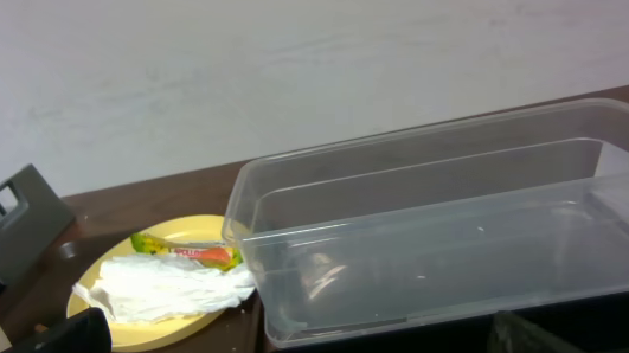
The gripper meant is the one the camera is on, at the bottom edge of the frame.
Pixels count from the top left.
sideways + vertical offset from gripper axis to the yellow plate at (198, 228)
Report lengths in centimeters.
left: 11.5 / down: 14.3
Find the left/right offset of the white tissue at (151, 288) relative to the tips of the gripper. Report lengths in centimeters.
left: 13.8
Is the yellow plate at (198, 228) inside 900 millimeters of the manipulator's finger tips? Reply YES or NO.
YES
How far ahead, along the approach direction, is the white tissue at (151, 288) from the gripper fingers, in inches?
8.9
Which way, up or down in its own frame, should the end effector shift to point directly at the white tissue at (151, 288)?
down
